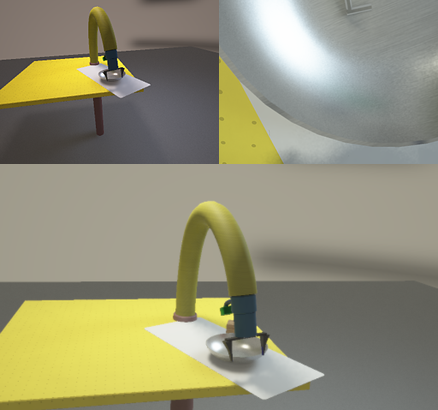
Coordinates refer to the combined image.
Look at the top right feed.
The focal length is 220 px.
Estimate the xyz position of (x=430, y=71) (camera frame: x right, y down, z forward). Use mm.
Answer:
(64, -7, 133)

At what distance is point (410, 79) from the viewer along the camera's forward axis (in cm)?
13.4

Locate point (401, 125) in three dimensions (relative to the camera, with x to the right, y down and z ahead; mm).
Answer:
(43, 26, 126)

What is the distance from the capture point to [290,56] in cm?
12.0

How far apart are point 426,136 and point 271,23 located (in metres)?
0.105

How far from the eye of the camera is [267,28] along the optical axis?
11.2 cm

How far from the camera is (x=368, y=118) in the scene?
0.420 ft

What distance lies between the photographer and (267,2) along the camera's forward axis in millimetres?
111

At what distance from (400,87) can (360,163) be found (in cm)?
8.4

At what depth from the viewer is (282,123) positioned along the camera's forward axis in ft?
0.532

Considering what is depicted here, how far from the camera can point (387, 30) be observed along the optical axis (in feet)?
0.421

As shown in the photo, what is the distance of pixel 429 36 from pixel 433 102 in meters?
0.040

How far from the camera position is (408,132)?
12.3 cm

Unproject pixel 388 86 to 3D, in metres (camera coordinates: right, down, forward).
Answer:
(0.038, 0.003, 0.134)

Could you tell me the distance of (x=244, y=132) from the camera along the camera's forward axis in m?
0.166
